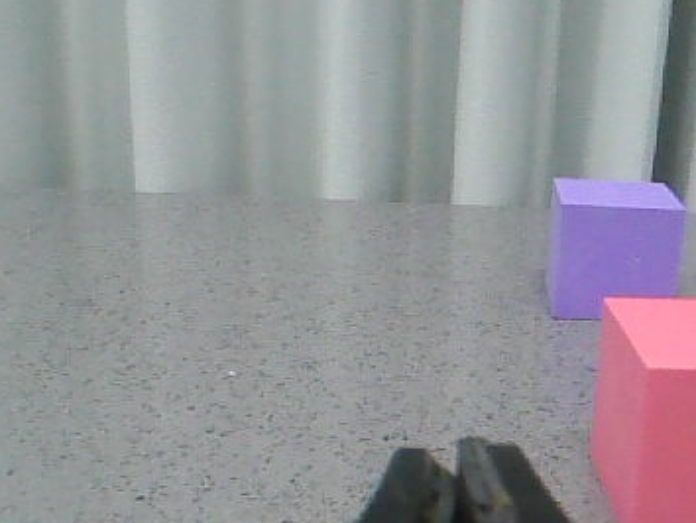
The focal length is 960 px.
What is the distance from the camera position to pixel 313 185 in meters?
0.733

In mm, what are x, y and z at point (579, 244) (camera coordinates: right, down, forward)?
(114, -8, 467)

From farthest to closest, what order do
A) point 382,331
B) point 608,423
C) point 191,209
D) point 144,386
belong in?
point 191,209 > point 382,331 > point 144,386 > point 608,423

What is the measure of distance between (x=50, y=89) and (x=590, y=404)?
0.508m

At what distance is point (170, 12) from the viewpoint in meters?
0.694

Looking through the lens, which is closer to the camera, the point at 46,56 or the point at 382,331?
the point at 382,331

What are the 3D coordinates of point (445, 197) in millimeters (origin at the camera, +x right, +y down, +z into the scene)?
(75, -49, 737)

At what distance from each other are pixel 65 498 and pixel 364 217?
376 millimetres

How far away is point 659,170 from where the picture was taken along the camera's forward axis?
28.51 inches

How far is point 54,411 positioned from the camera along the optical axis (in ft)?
1.248

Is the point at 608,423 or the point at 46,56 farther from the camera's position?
the point at 46,56

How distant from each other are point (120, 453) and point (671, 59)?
0.517 m

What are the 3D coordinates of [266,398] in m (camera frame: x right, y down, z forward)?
(-0.032, 0.055, 0.391)

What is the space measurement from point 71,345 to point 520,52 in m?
0.392

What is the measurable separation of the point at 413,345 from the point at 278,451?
114mm

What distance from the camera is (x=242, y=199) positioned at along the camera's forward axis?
710mm

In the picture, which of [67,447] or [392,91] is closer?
[67,447]

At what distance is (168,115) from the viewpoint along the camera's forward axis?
71.3cm

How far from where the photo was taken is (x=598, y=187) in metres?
0.499

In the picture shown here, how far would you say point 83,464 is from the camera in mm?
342

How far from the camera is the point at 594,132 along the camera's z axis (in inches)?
27.73

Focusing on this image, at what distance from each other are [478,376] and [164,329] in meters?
0.152

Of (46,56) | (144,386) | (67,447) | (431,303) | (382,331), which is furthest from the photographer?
(46,56)
